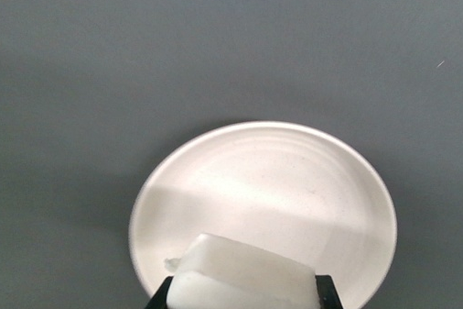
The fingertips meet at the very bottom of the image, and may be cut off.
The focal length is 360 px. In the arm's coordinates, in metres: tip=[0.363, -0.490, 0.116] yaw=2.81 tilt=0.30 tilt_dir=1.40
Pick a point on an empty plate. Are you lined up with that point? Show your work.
Empty plate: pixel (279, 187)
Where the gripper would land: (249, 307)
Gap right in the picture ≈ 0.023 m
Gap up in the picture ≈ 0.007 m
Picture right, in the arm's axes = (cos(yaw), sin(yaw)) = (cos(2.81), sin(2.81)) = (-0.946, 0.326)
Picture up, in the arm's axes = (-sin(yaw), cos(yaw)) = (-0.326, -0.946)
Move = gap right × picture right + gap up × picture up = 0.023 × (-0.946, 0.326) + 0.007 × (-0.326, -0.946) = (-0.024, 0.001) m
Target = tip + move = (0.363, -0.490) + (-0.024, 0.001) = (0.339, -0.489) m
Length of the move = √((-0.024)² + 0.001²) = 0.024 m
Lined up (within 0.02 m)? 0.024 ≥ 0.02, so no
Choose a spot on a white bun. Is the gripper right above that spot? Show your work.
White bun: pixel (238, 289)
Where the gripper would land: (249, 307)
Gap right in the picture ≈ -0.003 m
Gap up in the picture ≈ 0.035 m
Picture right, in the arm's axes = (cos(yaw), sin(yaw)) = (cos(2.81), sin(2.81)) = (-0.946, 0.326)
Picture up, in the arm's axes = (-sin(yaw), cos(yaw)) = (-0.326, -0.946)
Move = gap right × picture right + gap up × picture up = -0.003 × (-0.946, 0.326) + 0.035 × (-0.326, -0.946) = (-0.009, -0.034) m
Target = tip + move = (0.363, -0.490) + (-0.009, -0.034) = (0.354, -0.524) m
Length of the move = √((-0.009)² + (-0.034)²) = 0.035 m
Lined up (within 0.02 m)? 0.035 ≥ 0.02, so no
